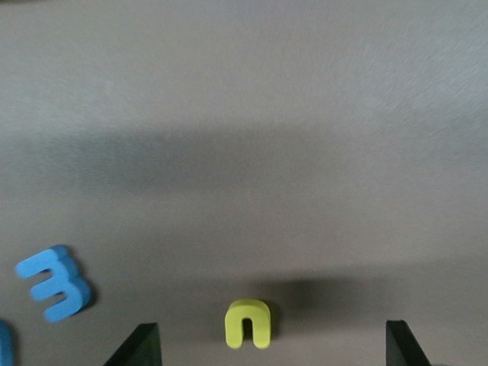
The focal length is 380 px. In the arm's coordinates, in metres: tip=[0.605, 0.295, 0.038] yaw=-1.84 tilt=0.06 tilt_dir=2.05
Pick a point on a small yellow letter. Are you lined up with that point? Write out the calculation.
Small yellow letter: at (253, 310)
Where the gripper would land: (281, 287)
Error right in the image ~ -0.014 m
Error up in the image ~ -0.009 m
Image right, in the arm's axes = (cos(yaw), sin(yaw)) = (cos(-1.84), sin(-1.84)) = (-0.266, -0.964)
Image up, in the arm's axes = (-sin(yaw), cos(yaw)) = (0.964, -0.266)
Move = error right * image right + error up * image up = -0.014 * (-0.266, -0.964) + (-0.009) * (0.964, -0.266) = (-0.005, 0.016) m
Goal = tip + move = (0.605, 0.295) + (-0.005, 0.016) = (0.600, 0.311) m
Distance to move = sqrt((-0.005)**2 + 0.016**2) = 0.017 m
Lined up (within 0.02 m)? 0.017 < 0.02, so yes
